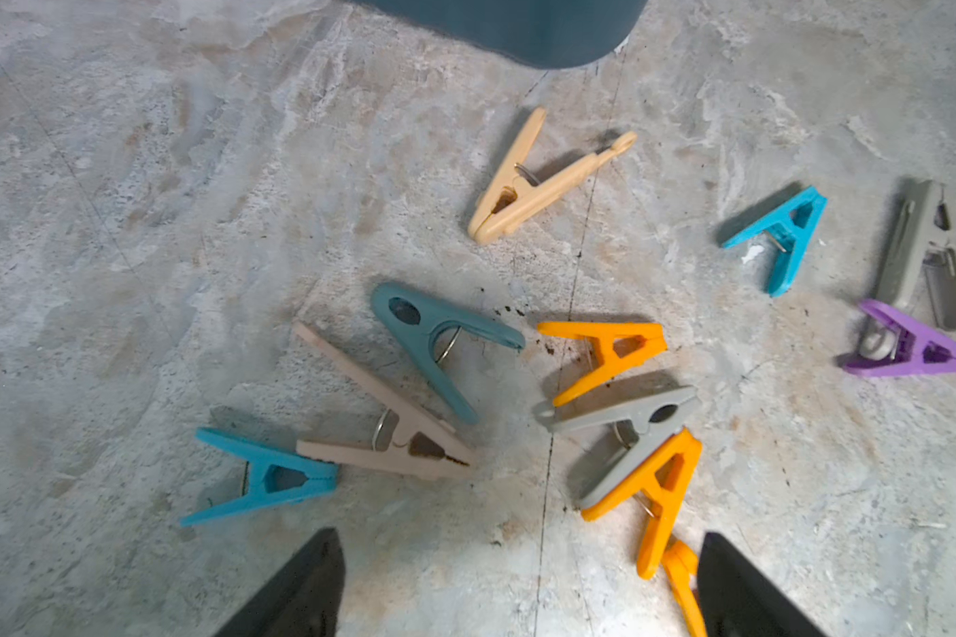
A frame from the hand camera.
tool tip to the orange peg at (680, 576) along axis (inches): 1.3
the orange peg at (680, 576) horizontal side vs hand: right
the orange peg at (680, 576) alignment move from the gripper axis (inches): right by 2.2, down by 2.6
